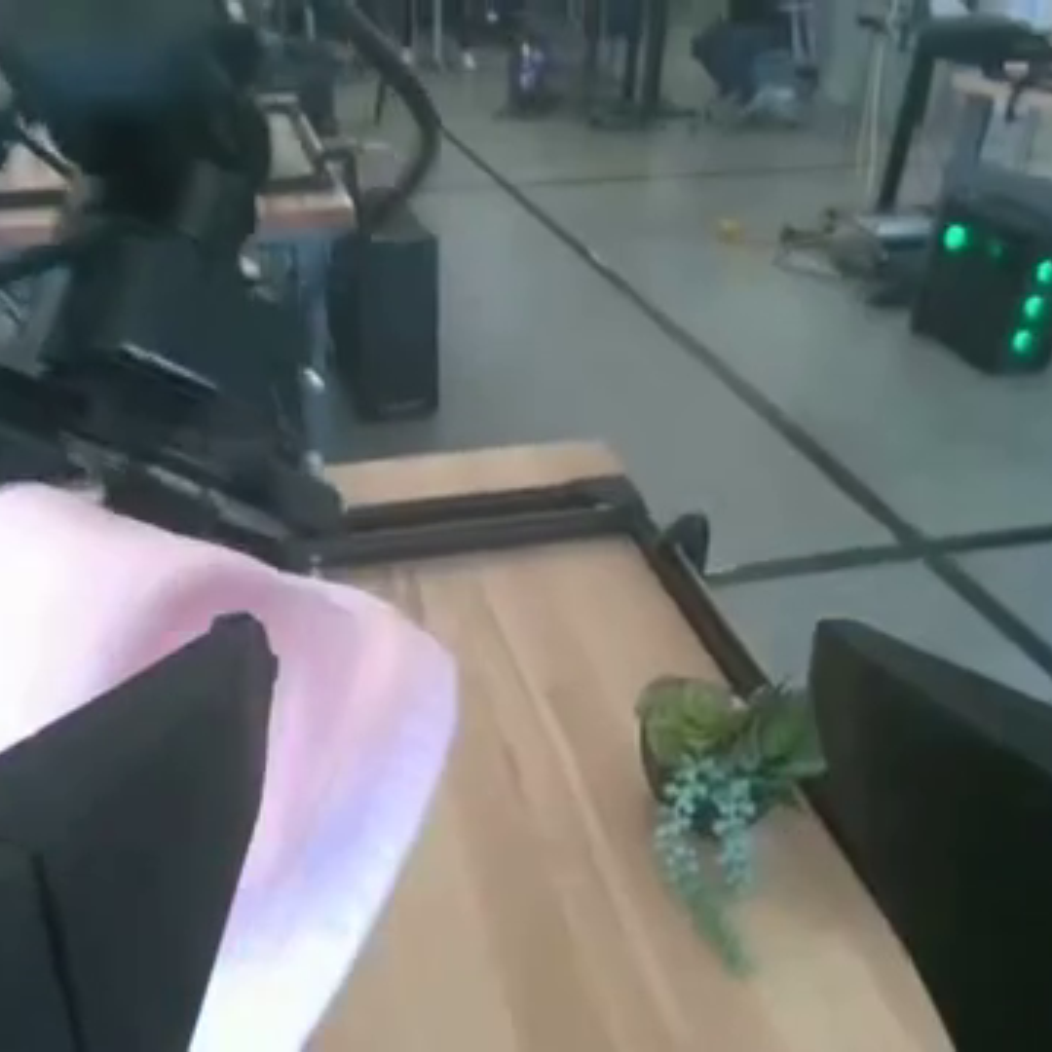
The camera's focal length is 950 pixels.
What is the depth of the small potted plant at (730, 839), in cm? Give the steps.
Actual size ≈ 16.6 cm
Edge pixels: (730, 691), (730, 965)
Size in pixels = 965 - 691 = 274 px
Distance from the camera = focal length * actual size / size in pixels = 950 * 16.6 / 274 = 57.6 cm
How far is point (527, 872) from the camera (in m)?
0.61
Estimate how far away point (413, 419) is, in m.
2.94
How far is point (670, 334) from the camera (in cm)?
351.0
